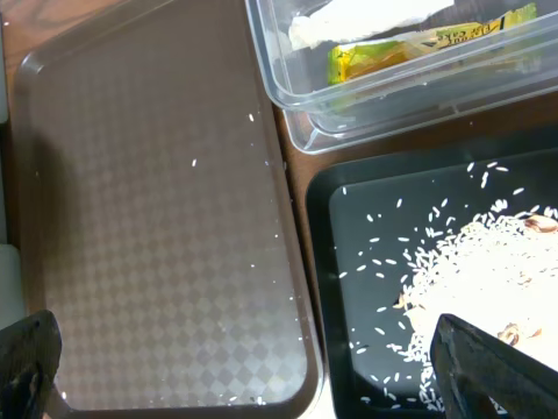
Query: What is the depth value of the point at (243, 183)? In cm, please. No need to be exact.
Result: Roughly 32 cm.
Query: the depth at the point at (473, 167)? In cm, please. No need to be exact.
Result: Roughly 27 cm.
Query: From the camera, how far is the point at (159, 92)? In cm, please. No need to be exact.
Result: Roughly 35 cm.
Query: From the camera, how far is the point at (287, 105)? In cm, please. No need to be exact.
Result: Roughly 22 cm.
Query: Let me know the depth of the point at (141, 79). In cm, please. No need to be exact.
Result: Roughly 36 cm.
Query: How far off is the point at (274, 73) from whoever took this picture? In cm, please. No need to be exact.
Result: Roughly 22 cm.
